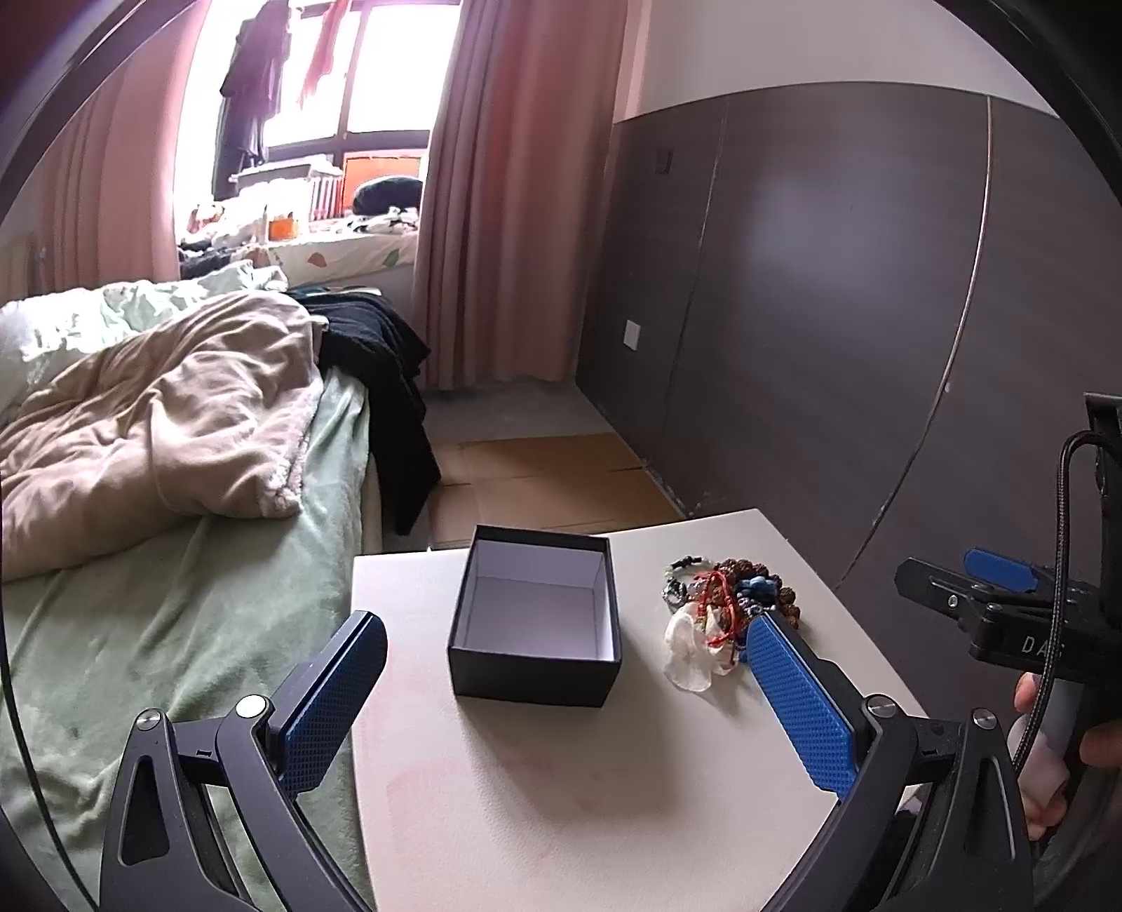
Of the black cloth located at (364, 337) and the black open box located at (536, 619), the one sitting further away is the black cloth.
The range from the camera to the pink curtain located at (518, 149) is 118 cm.
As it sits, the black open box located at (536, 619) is 6 cm tall.
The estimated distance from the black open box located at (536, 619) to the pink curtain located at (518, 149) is 156 cm.
